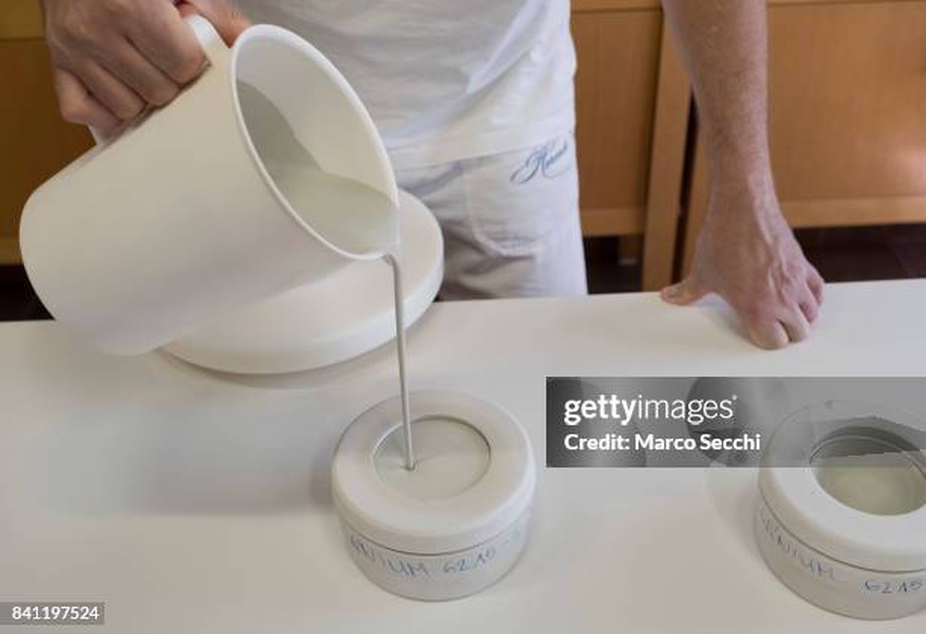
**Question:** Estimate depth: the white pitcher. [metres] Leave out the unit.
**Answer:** 0.848

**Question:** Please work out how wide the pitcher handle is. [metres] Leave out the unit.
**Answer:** 0.032

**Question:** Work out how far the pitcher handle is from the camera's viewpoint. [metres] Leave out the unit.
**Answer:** 0.885

